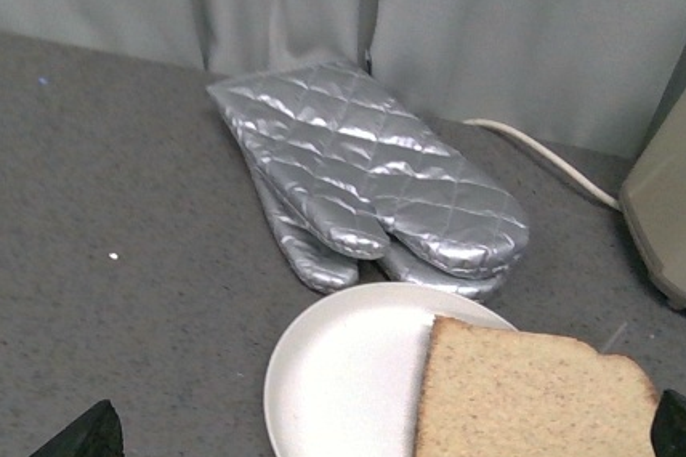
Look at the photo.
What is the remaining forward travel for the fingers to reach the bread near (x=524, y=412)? roughly 214 millimetres
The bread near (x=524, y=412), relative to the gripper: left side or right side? right
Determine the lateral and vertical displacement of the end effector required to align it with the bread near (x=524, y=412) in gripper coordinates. right 111 millimetres, down 179 millimetres
